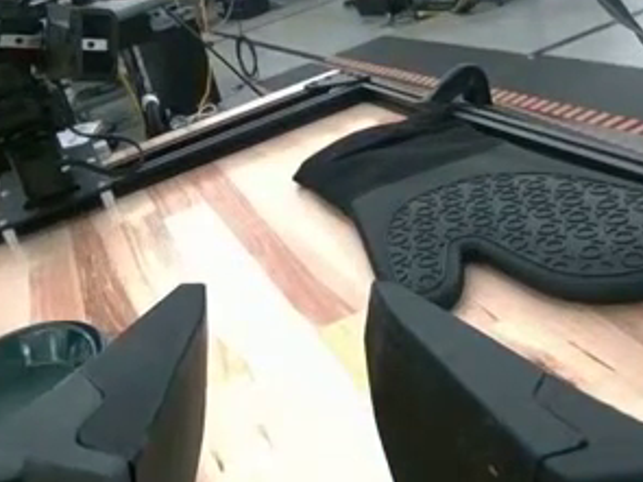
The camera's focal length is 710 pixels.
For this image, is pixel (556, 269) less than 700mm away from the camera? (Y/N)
Y

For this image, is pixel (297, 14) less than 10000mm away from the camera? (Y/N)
Y

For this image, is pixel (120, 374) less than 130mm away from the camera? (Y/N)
Y

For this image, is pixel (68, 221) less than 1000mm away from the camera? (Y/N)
Y

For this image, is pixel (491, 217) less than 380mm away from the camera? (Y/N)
N

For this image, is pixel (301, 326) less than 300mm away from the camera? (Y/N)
N

